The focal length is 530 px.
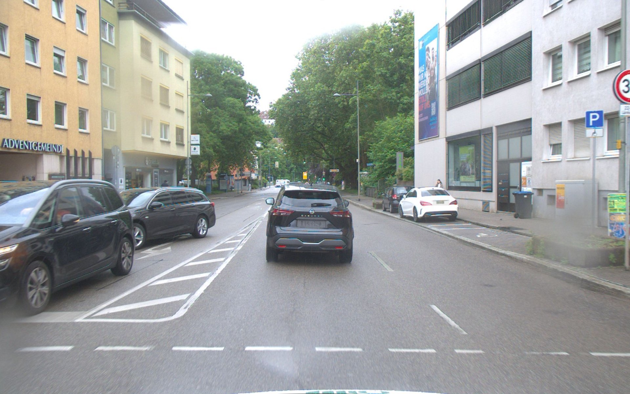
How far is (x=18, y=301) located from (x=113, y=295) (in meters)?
2.36

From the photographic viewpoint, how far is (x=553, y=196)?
2104 centimetres

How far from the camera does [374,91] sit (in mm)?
60286

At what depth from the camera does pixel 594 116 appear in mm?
13631

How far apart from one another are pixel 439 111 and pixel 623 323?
89.7ft

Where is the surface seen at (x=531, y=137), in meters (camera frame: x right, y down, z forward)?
(8.95, -2.29, 22.40)

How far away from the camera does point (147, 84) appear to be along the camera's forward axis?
134 ft

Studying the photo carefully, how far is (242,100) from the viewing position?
236 ft

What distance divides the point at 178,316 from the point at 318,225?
3.75m

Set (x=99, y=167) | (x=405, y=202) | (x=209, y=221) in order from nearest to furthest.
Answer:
(x=209, y=221) < (x=405, y=202) < (x=99, y=167)

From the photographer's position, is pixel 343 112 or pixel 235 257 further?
pixel 343 112

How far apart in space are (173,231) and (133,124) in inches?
1032

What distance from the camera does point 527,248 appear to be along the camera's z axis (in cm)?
1460

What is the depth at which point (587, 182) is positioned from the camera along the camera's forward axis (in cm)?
1775

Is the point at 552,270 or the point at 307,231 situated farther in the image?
the point at 552,270

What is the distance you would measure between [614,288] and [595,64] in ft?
37.7

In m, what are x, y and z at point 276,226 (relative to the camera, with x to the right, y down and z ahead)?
(-0.82, 0.59, 10.09)

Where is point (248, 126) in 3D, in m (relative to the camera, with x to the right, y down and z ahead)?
(-8.95, -8.03, 65.91)

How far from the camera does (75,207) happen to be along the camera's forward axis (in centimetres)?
792

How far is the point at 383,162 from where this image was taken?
1936 inches

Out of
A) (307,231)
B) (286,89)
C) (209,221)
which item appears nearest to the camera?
(307,231)

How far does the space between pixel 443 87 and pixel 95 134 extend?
22303 mm
